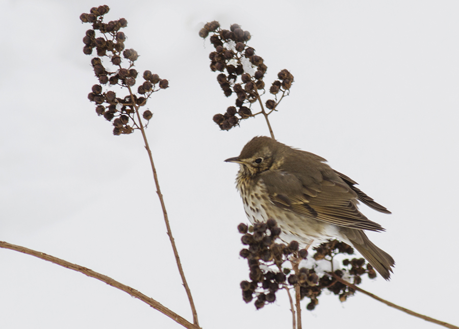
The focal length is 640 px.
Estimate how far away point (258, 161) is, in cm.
65.8
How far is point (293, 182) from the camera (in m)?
0.660
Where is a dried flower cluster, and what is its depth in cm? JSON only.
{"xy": [280, 272], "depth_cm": 48.9}
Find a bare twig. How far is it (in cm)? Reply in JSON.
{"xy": [164, 212], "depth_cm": 54.2}
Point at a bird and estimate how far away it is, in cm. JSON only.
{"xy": [306, 199], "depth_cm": 65.4}
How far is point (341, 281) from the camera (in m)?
0.534
